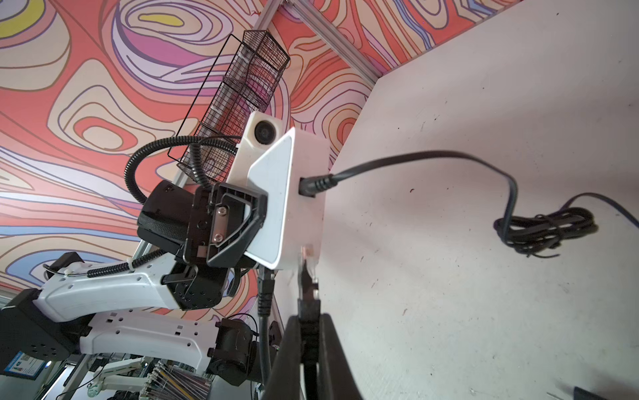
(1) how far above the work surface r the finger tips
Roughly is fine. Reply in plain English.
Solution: To bring its tips level with the work surface, the hand must descend 21 centimeters.
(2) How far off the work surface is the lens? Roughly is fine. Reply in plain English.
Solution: The camera is 27 centimeters above the work surface.
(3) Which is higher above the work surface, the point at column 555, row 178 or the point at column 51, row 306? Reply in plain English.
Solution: Of the point at column 555, row 178 and the point at column 51, row 306, the point at column 51, row 306 is higher.
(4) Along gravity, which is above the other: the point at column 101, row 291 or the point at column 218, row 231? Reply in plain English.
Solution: The one that's higher is the point at column 101, row 291.
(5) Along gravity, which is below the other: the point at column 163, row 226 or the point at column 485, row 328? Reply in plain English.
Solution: The one that's lower is the point at column 485, row 328.
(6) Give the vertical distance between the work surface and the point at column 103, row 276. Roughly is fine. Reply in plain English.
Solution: Relative to the work surface, the height of the point at column 103, row 276 is 34 centimeters.
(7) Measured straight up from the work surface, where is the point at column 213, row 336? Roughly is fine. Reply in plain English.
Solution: Relative to the work surface, the height of the point at column 213, row 336 is 16 centimeters.
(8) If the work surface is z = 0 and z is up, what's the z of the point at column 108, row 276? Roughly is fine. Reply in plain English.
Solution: The point at column 108, row 276 is 33 centimeters above the work surface.
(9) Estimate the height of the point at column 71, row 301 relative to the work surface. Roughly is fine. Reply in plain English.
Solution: The point at column 71, row 301 is 36 centimeters above the work surface.
